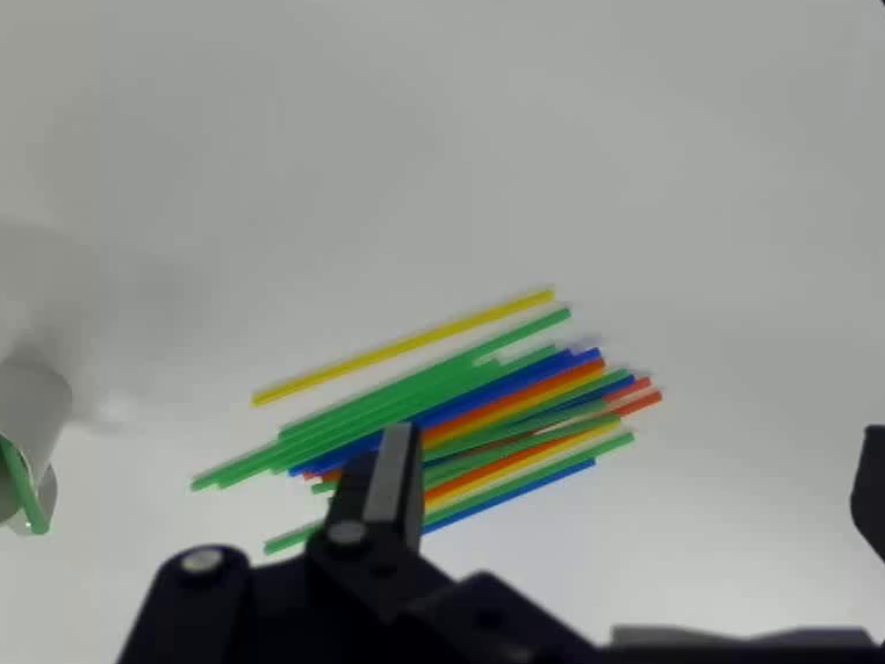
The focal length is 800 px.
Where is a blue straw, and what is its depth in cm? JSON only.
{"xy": [585, 464], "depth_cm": 67.7}
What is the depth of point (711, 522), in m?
0.716
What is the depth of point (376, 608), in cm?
9.9
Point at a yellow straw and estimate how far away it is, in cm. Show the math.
Location: (451, 329)
Endpoints: (252, 400), (553, 292)
Size in the image = sqrt((553 - 252)^2 + (400 - 292)^2) = 320 px
Real size: about 24.8 cm
Distance from the camera = focal length * real size / size in the image = 800 * 24.8 / 320 = 62.0 cm
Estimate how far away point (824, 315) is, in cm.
63.6
